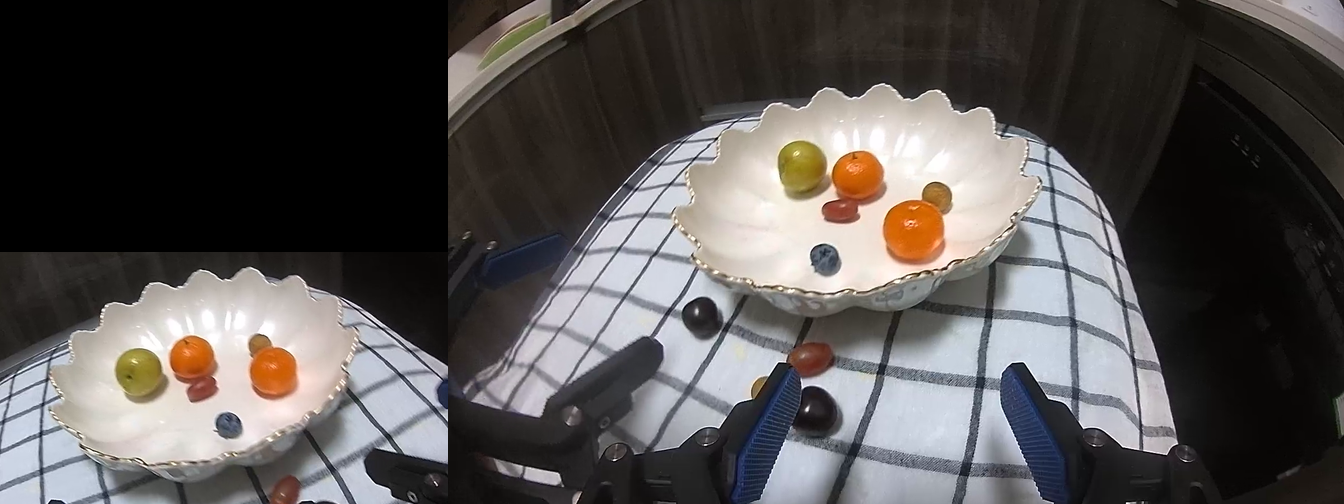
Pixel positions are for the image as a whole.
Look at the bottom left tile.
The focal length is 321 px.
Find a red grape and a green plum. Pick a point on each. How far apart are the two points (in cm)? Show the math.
Red grape: at (200, 389), depth ≈ 30.0 cm
Green plum: at (138, 372), depth ≈ 30.4 cm
Offset across the image ≈ 6.1 cm
Depth offset = 30.4 − 30.0 = 0.4 cm
Straight-line distance = √(offset across the image² + depth offset²) = √(6.1² + 0.4²) = 6.1 cm
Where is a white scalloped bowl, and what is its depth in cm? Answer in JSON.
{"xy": [236, 309], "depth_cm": 36.8}
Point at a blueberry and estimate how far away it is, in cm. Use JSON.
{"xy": [228, 424], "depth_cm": 26.0}
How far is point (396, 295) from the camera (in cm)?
54.4
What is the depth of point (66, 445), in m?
0.315
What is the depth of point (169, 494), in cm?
25.1
